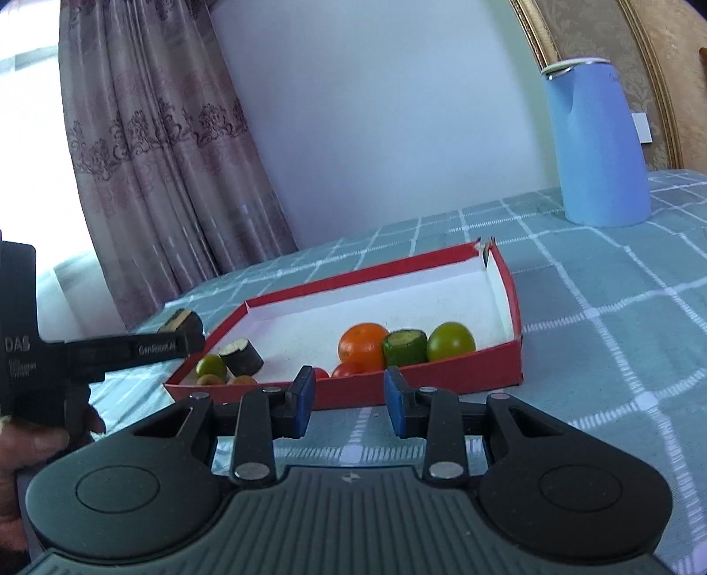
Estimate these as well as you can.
Q1. Please report how much more distance separates the camera from the spot at pixel <397, 24> than from the spot at pixel <159, 354>.
A1. By about 69.3 cm.

Q2. The spot at pixel <397, 24> to the spot at pixel <274, 81>, how far?
A2. 58.9 cm

Q3. In terms of distance from the camera, by what margin does the spot at pixel <274, 81> exceed the spot at pixel <474, 27>?
A3. Something like 44.1 cm.

Q4. Depth to the spot at pixel <338, 321>, please.
A4. About 35.6 cm from the camera.

Q5. The spot at pixel <474, 27> is how far from the spot at pixel <184, 120>?
A5. Around 110.3 cm, point to point.

